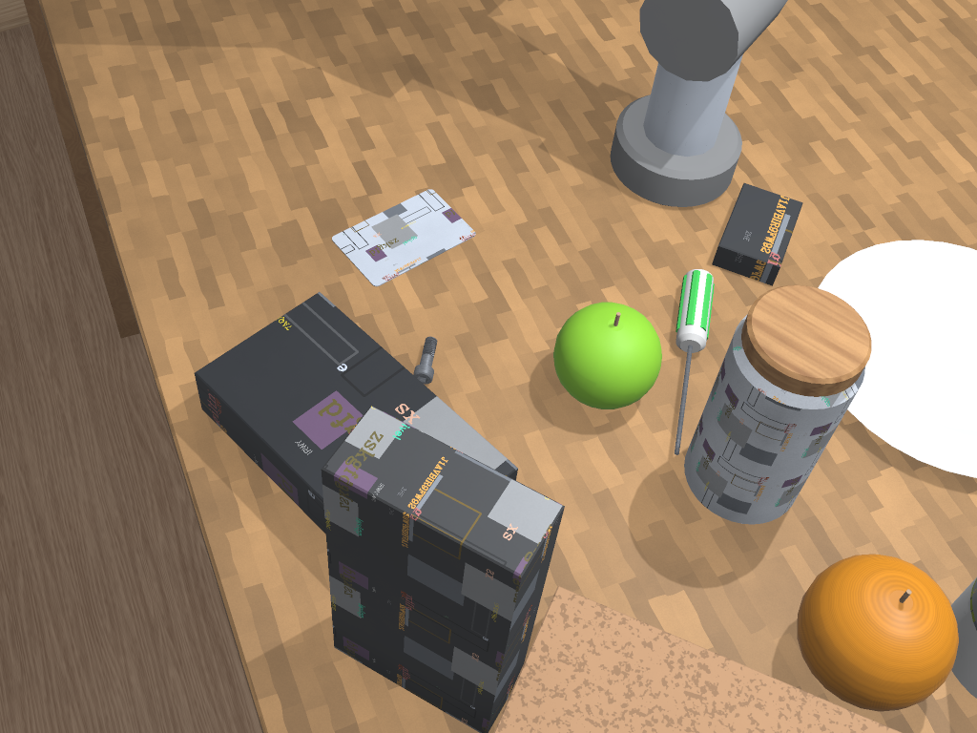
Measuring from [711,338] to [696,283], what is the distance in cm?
3.7

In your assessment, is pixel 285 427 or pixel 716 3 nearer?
pixel 285 427

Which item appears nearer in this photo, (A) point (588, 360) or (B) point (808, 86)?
(A) point (588, 360)

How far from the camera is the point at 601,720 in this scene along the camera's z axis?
1.867 ft

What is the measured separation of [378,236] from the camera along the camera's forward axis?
31.21 inches

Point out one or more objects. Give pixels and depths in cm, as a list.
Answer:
- jar (776, 402): 58.1 cm
- screwdriver (693, 326): 74.1 cm

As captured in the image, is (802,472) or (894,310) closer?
(802,472)

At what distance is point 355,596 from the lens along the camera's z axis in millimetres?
548

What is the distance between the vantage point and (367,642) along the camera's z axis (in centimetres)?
58.3

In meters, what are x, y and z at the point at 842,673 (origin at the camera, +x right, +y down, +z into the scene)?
(0.177, 0.153, 0.578)

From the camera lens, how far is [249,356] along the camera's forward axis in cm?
67.7

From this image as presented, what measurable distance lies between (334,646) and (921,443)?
375mm

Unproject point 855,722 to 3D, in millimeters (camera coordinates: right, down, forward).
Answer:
(184, 178, 578)

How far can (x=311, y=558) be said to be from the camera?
64.5 centimetres

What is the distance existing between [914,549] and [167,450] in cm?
101.9

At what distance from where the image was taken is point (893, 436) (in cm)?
71.0

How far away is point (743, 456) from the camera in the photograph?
0.625 metres

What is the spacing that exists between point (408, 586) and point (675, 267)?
37.2 cm
